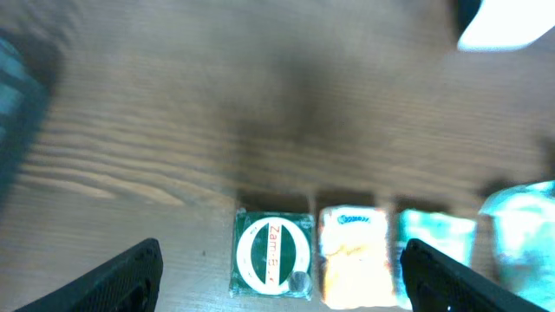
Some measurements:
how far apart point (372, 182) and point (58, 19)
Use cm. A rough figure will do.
35 centimetres
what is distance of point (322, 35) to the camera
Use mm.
295 millimetres
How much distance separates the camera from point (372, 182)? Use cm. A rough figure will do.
26 centimetres
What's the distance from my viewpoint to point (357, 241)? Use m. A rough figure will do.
0.21 metres
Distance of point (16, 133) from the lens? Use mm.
240 millimetres
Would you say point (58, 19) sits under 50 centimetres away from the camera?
Yep
